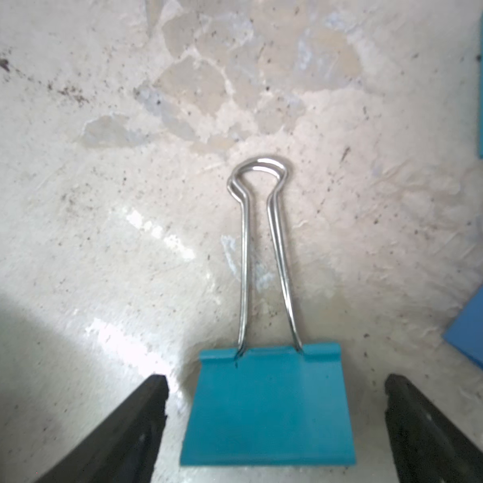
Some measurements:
The teal clip located at 269,409 has a depth from the camera of 8.5 centimeters.
Relative to the jaws, the side-to-side position of the teal clip located at 269,409 is 0.3 centimeters to the left.
